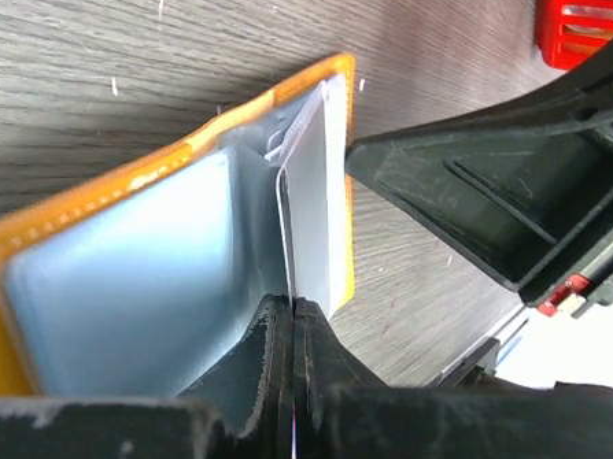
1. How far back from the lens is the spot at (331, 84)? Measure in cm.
approximately 17.8 cm
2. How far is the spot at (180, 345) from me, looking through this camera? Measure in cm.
approximately 12.3 cm
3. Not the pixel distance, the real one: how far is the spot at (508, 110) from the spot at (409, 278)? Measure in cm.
approximately 13.3 cm
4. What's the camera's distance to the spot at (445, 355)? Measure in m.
approximately 0.415 m
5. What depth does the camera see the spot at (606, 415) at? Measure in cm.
approximately 3.3 cm
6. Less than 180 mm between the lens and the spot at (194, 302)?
yes
